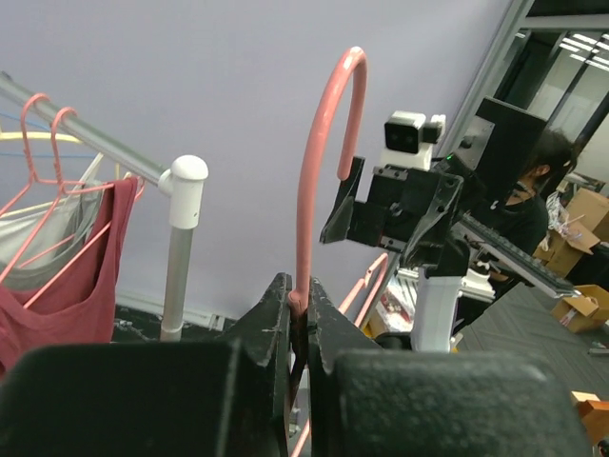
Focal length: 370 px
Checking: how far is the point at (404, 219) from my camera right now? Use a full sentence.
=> The z-distance from the camera to the point at (404, 219) is 43.9 cm.
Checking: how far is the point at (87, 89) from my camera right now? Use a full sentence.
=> The z-distance from the camera to the point at (87, 89) is 76.0 cm.
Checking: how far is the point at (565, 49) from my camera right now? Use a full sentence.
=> The z-distance from the camera to the point at (565, 49) is 513.4 cm.
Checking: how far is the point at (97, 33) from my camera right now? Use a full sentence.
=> The z-distance from the camera to the point at (97, 33) is 70.8 cm.
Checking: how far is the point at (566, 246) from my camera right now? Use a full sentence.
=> The z-distance from the camera to the point at (566, 246) is 385.6 cm.
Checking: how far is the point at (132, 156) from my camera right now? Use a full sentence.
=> The z-distance from the camera to the point at (132, 156) is 34.5 cm.
